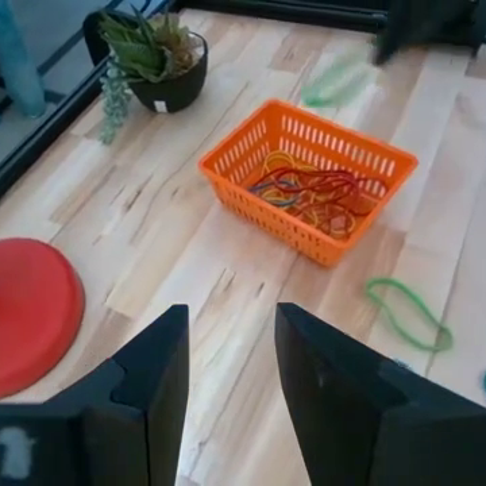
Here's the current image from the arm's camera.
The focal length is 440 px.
Which direction along the image's vertical axis must the gripper shift to point at the small potted plant seen at <158, 53>?
=> Should be up.
How far past the fingertips, in the pointing direction, is the small potted plant seen at <158, 53>?
=> The small potted plant seen at <158, 53>: 15.7 inches.
How far do I shift left or right to line up with the small potted plant seen at <158, 53>?
=> My estimate is 2.0 inches to the left.
Does the slotted bright orange plastic bin seen at <326, 146> lie on the left-hand or right-hand side of the gripper?
=> Hmm, right.
How far forward until the jaws are level with the slotted bright orange plastic bin seen at <326, 146>?
=> That'd be 12.7 inches.
